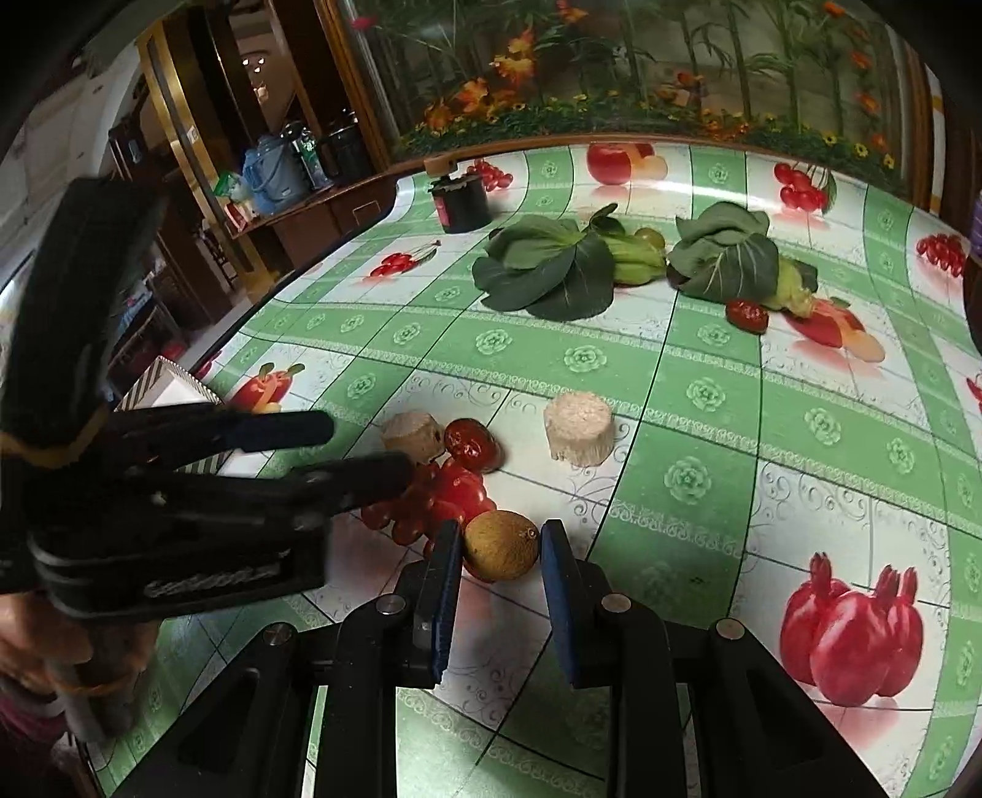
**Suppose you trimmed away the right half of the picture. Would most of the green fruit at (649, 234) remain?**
No.

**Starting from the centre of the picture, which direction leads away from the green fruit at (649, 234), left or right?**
Left.

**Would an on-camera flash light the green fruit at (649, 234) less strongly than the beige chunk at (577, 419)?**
Yes.

